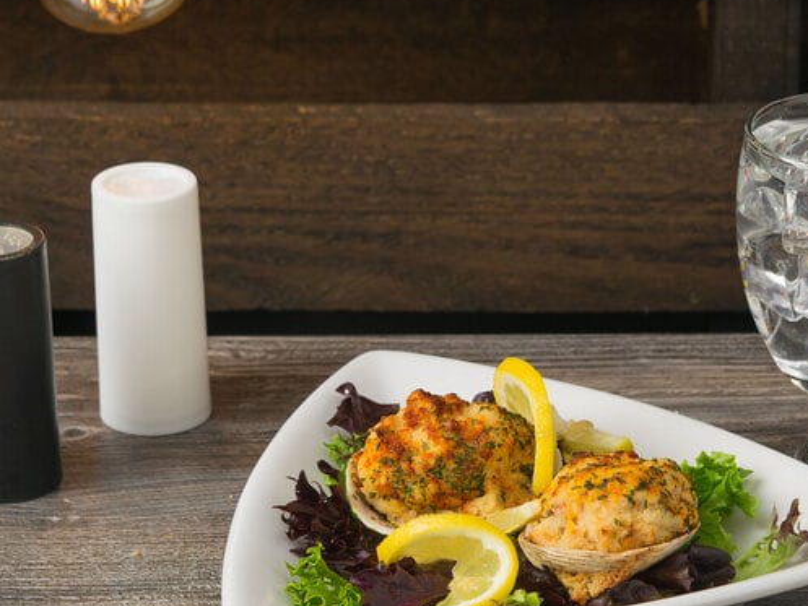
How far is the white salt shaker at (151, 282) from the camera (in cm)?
122.6
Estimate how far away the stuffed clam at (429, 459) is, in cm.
112.6
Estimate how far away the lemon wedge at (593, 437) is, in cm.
116.1
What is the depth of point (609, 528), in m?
1.079
